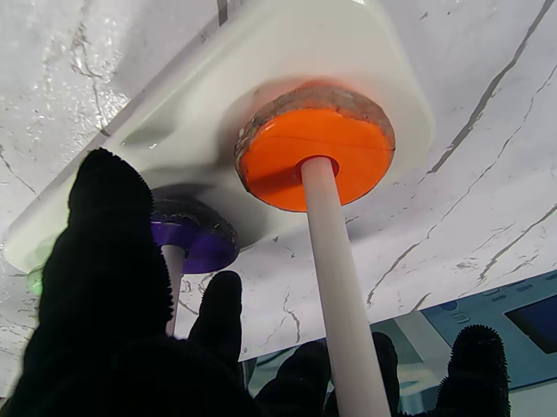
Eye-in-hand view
### What is the distance between the camera and pixel (423, 347)?
About 44.3 cm.

### Roughly how far is pixel (306, 144) from pixel (461, 320) in the actual scene?
About 45.3 cm.

### Depth estimate for pixel (397, 259), please.
About 20.6 cm.

### What is the distance between pixel (10, 84) and pixel (337, 145), measured point to point?
About 10.6 cm.

